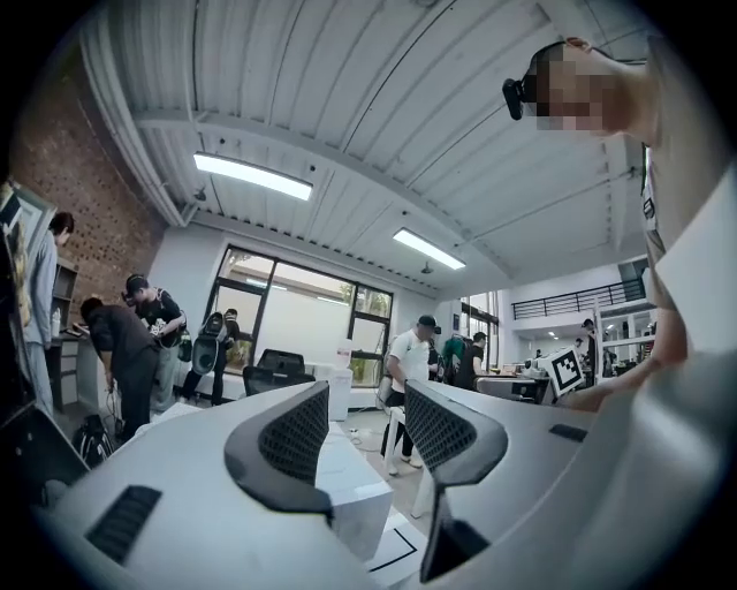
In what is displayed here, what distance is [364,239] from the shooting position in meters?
2.782

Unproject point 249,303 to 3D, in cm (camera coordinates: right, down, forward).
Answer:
(-213.0, 12.4, 274.9)

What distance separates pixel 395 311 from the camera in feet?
12.908

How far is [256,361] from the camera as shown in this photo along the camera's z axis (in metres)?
2.646

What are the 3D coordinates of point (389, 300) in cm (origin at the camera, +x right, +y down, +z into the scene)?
(50.3, 8.4, 412.4)

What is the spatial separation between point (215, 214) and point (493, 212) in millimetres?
4263

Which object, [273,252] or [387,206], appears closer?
[387,206]

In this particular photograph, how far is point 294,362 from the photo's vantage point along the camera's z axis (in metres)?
1.175

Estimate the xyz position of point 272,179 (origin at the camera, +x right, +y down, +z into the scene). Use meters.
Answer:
(-0.886, -1.082, 1.300)

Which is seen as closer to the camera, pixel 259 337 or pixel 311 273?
pixel 259 337

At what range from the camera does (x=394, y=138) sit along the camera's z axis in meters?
1.200

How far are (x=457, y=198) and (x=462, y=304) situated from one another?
13.406 ft

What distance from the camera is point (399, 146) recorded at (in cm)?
126.7

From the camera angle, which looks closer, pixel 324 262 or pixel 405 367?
pixel 405 367

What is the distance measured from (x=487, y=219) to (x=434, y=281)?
7.359 feet

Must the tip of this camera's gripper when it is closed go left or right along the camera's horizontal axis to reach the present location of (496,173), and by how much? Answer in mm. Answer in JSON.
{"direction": "right", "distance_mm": 1253}

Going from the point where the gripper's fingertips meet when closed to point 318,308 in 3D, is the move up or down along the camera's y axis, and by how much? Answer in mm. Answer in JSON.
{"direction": "down", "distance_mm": 176}

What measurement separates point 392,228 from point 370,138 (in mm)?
1310

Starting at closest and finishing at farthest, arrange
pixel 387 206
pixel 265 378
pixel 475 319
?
1. pixel 265 378
2. pixel 387 206
3. pixel 475 319

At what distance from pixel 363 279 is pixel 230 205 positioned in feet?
9.193

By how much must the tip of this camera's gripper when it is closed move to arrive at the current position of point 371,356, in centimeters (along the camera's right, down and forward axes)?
(5.0, 127.7, 362.1)

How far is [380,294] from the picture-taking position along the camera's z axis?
4042 millimetres

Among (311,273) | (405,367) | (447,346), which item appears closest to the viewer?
(405,367)

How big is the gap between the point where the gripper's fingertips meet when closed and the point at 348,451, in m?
0.372

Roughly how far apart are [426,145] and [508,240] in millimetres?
1886

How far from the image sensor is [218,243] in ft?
7.941

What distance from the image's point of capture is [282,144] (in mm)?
1110
